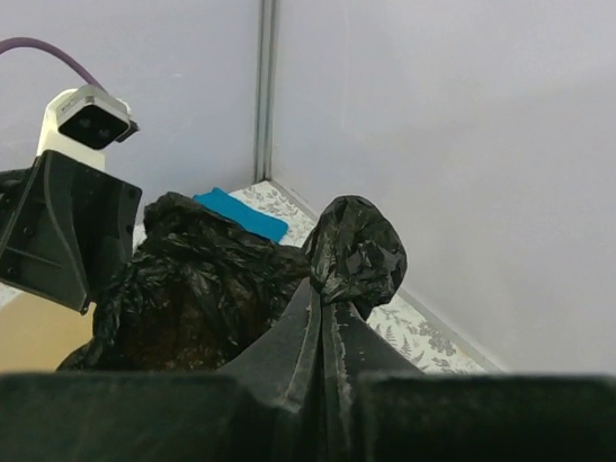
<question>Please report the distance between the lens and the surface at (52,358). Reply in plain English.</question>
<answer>The surface at (52,358) sits about 535 millimetres away.</answer>
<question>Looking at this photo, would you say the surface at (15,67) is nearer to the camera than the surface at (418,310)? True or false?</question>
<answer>True</answer>
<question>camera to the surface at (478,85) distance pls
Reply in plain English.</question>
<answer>I'd estimate 666 millimetres.</answer>
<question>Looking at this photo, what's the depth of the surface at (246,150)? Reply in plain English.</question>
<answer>It's roughly 1121 millimetres from the lens.</answer>
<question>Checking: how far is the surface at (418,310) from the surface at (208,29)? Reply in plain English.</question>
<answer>Straight line: 645 millimetres.</answer>
